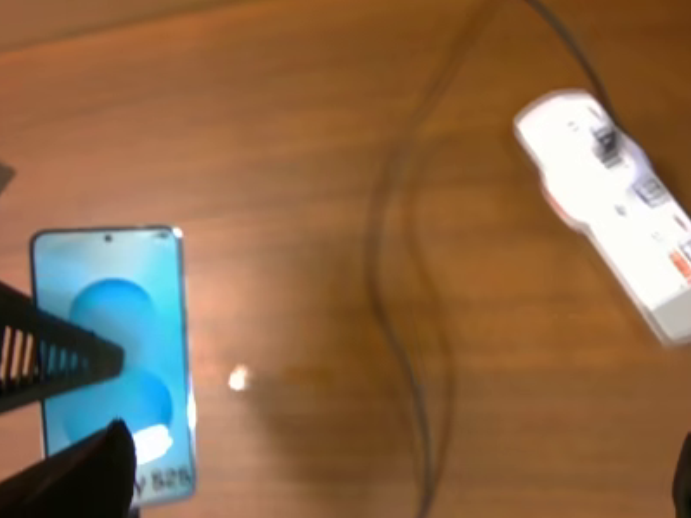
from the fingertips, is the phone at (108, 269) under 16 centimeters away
No
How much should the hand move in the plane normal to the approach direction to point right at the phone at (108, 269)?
Left: 15.0 centimeters / down: 5.4 centimeters
